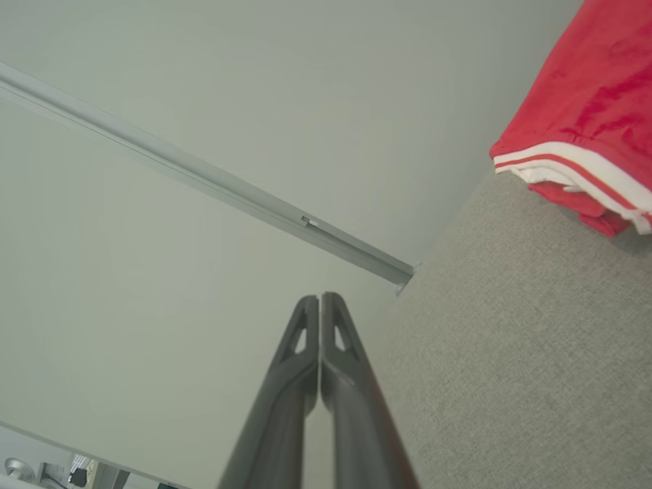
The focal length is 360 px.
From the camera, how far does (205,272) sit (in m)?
0.808

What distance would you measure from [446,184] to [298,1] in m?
0.398

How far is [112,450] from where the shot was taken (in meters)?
1.038

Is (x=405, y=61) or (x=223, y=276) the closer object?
(x=405, y=61)

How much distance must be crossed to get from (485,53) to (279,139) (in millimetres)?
374

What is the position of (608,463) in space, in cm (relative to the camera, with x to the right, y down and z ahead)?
(13.1, 10.1, 16.0)

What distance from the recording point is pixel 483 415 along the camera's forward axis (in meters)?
0.238

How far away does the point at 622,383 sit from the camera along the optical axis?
0.172 m

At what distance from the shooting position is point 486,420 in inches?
9.20

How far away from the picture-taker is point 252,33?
621 mm

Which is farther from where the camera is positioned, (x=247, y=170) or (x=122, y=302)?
(x=122, y=302)

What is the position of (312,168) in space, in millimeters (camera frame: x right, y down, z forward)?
(-28, -144, 700)

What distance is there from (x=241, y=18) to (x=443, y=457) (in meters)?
0.677

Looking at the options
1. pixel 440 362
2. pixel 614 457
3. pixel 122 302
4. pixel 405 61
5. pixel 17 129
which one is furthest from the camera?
pixel 122 302

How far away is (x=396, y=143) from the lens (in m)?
0.676

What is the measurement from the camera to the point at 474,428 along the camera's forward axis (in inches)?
9.37

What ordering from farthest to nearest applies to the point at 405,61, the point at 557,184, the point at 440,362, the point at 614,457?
the point at 405,61 > the point at 440,362 > the point at 557,184 > the point at 614,457

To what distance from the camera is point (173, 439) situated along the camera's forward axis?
101.2 centimetres

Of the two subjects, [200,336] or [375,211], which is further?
[200,336]

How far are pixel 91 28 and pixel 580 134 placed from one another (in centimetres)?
75.2

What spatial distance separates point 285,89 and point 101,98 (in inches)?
13.49

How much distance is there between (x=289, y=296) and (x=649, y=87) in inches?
28.10

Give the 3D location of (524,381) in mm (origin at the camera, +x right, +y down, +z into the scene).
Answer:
(124, 86, 224)
